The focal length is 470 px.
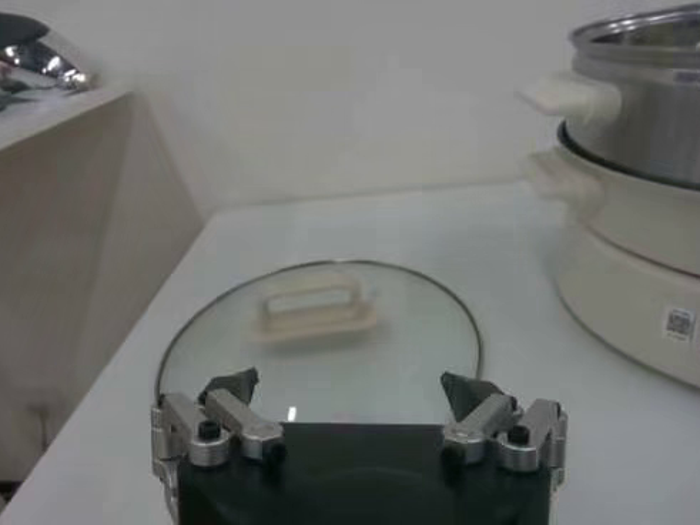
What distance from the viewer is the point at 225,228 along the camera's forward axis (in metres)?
0.66

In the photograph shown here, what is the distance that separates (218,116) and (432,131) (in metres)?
0.31

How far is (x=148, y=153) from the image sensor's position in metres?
0.70

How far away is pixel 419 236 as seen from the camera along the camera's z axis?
577 mm

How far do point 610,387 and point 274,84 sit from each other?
0.54 meters

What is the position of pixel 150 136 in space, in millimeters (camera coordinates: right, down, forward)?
(-299, -188, 690)

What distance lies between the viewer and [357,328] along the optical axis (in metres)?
0.39

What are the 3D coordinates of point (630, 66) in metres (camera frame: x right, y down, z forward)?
(0.165, -0.115, 0.280)

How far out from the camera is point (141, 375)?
0.42 meters

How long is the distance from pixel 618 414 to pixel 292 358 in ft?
0.82

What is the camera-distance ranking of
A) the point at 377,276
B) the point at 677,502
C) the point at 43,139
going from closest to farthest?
the point at 677,502
the point at 377,276
the point at 43,139

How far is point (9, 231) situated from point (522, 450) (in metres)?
0.91

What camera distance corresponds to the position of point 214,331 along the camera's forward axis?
45.8cm

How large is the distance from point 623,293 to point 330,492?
298 mm

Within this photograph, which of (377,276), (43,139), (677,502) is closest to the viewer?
(677,502)

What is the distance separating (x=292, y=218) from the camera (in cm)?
66.3

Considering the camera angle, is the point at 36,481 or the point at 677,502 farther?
the point at 36,481

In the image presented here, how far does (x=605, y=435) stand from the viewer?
315 mm

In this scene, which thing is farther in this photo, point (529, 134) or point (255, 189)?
point (255, 189)

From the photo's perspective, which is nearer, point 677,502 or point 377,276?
point 677,502

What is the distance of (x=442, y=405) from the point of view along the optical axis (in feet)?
1.16

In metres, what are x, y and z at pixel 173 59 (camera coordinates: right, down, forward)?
(-0.244, -0.280, 0.636)

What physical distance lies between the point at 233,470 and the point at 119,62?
2.205 ft
